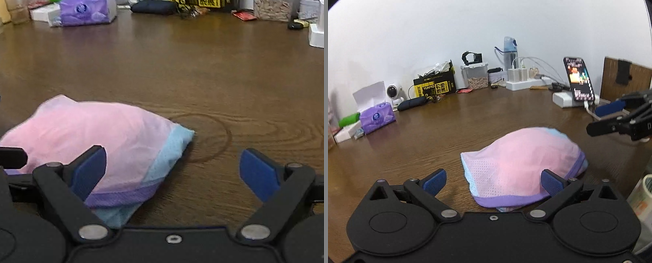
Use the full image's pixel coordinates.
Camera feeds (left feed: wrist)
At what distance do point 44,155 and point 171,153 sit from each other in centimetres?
10.8

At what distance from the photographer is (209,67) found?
1.308 feet

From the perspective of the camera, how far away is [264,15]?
0.60m

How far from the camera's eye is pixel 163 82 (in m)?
0.37

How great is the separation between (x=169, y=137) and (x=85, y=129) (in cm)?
7.4

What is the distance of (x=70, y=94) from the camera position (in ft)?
1.19

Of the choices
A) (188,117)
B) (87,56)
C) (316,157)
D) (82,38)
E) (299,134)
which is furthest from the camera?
(82,38)

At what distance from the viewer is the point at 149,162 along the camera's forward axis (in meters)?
0.22

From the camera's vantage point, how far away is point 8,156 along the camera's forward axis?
18.8 centimetres

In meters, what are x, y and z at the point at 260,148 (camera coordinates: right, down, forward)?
(0.093, 0.018, 0.250)

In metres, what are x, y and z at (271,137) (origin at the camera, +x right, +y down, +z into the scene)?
(0.108, 0.008, 0.260)

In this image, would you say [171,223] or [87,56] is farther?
[87,56]

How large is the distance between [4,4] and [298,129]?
37.82 inches

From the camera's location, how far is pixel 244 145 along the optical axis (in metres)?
0.26

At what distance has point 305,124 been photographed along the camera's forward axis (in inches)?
10.65

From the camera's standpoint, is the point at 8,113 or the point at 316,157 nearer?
the point at 316,157

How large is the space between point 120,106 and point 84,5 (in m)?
0.48
